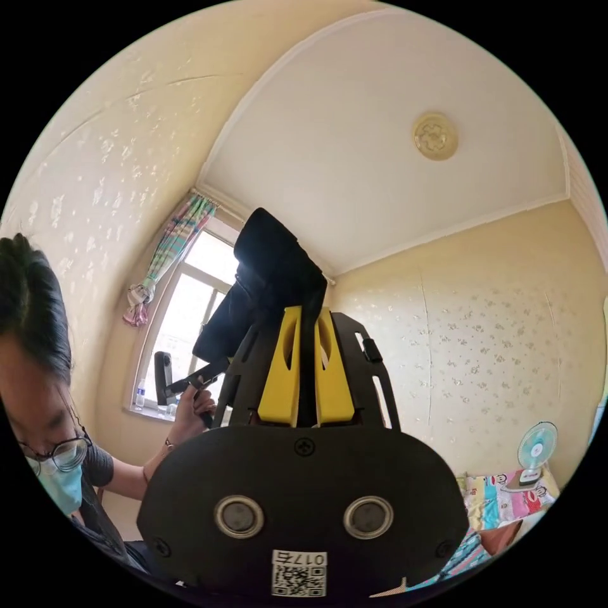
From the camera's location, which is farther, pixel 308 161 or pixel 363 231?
pixel 363 231

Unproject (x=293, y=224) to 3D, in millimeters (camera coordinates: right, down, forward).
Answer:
(-108, -1156, 2245)

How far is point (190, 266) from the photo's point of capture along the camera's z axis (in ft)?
5.699

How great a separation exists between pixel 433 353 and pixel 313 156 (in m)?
2.343

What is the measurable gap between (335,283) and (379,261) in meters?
0.830

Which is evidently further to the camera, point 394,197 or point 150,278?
point 394,197

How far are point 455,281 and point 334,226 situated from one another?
164.8 cm

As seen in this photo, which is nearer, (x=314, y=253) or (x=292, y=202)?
(x=292, y=202)

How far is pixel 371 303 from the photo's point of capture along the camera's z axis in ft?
7.627

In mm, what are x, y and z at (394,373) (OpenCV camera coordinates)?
(1034, 710, 1730)

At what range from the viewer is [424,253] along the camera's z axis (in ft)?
6.434

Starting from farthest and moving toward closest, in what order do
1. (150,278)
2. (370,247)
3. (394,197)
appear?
(370,247)
(394,197)
(150,278)

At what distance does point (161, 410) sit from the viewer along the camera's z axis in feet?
3.730

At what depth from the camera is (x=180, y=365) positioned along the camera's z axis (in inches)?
57.07

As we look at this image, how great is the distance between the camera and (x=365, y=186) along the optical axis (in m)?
1.580

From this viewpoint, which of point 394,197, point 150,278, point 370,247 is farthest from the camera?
point 370,247

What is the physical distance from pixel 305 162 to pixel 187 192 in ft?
4.390

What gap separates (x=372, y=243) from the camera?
2.303 meters

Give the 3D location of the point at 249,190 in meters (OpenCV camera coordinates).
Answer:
(-0.620, -1.430, 1.792)

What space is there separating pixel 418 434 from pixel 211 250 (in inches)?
122.74

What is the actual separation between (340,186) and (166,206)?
177.7 cm

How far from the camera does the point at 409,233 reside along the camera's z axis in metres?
1.979

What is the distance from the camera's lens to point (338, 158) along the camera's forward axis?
1347 millimetres
